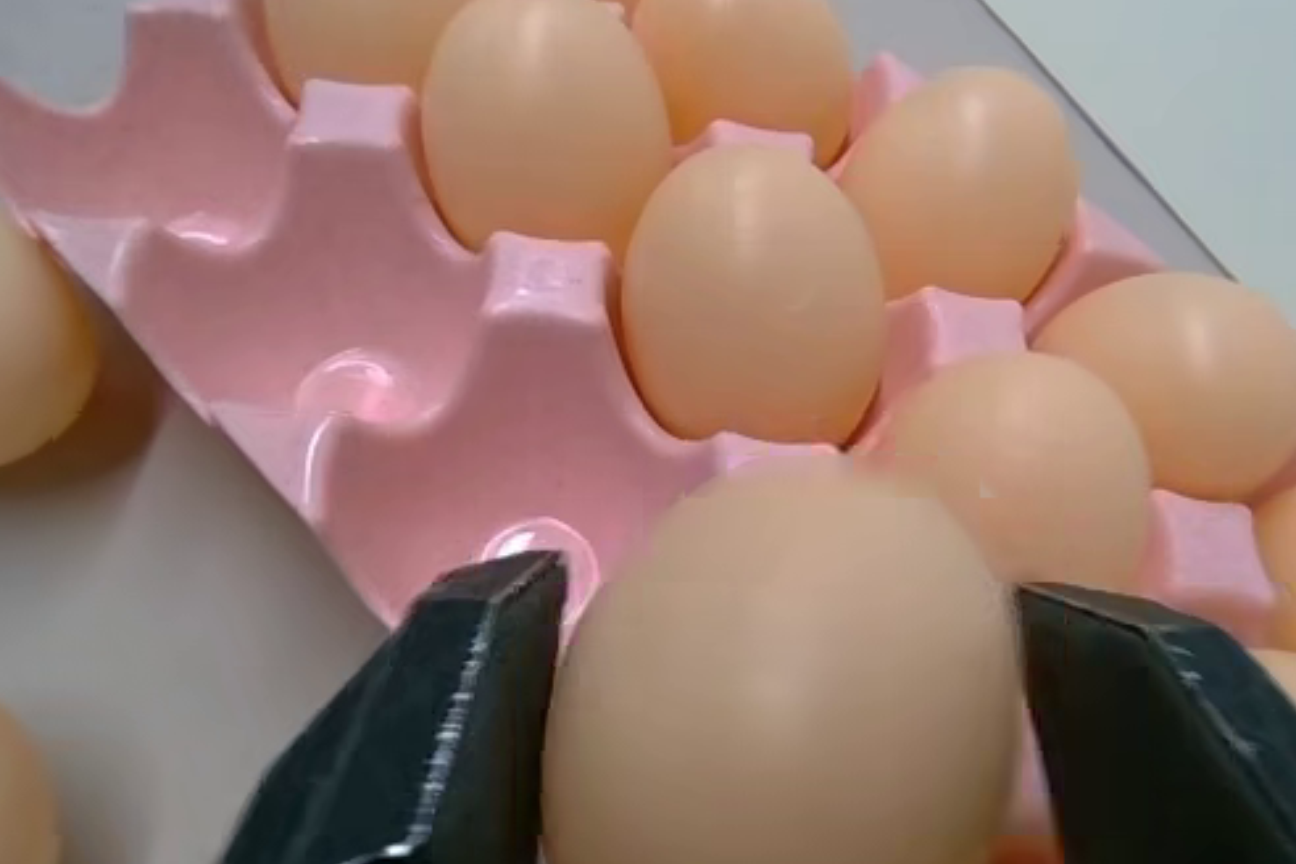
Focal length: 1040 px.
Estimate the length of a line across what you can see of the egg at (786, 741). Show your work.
Real size ≈ 3.9 cm
Edge pixels: (564, 659), (999, 820)
Size in pixels = √((999 − 564)² + (820 − 659)²) = 464 px
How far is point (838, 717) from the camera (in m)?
0.078
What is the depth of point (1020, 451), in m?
0.127
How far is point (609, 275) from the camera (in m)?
0.145
